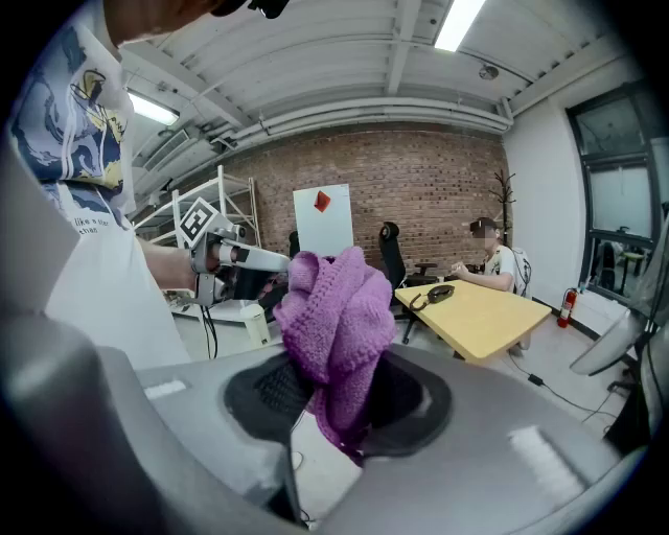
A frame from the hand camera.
### Between the spot at pixel 253,149 and the spot at pixel 218,182, which is further from where the shot was taken?
A) the spot at pixel 218,182
B) the spot at pixel 253,149
B

### Which sits closer to the camera, the spot at pixel 415,329 or the spot at pixel 208,169, in this frame?
A) the spot at pixel 415,329
B) the spot at pixel 208,169
A

### Calculate the distance from the spot at pixel 218,182 to the spot at pixel 415,329.
A) 1.3 m
B) 1.9 m
C) 0.9 m
D) 2.7 m
D

